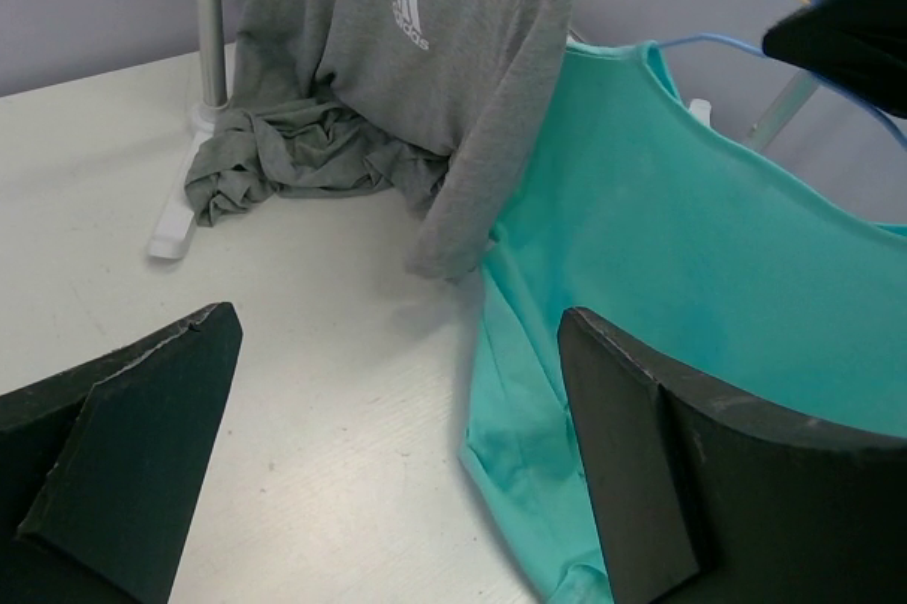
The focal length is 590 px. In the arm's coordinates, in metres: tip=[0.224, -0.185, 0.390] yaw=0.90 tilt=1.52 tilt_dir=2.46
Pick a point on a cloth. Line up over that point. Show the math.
Cloth: at (404, 21)
Going straight down, the gripper lands at: (314, 556)
Gap right in the picture ≈ 0.018 m
Gap up in the picture ≈ 0.337 m
Picture right, in the arm's axes = (cos(yaw), sin(yaw)) = (cos(0.90), sin(0.90)) = (0.622, 0.783)
Picture up, in the arm's axes = (-sin(yaw), cos(yaw)) = (-0.783, 0.622)
Move = gap right · picture right + gap up · picture up = 0.018 · (0.622, 0.783) + 0.337 · (-0.783, 0.622) = (-0.253, 0.224) m
Goal = tip + move = (0.224, -0.185) + (-0.253, 0.224) = (-0.029, 0.039) m
Distance to move = √((-0.253)² + 0.224²) = 0.338 m
Already lined up (within 0.02 m)? 0.338 ≥ 0.02, so no
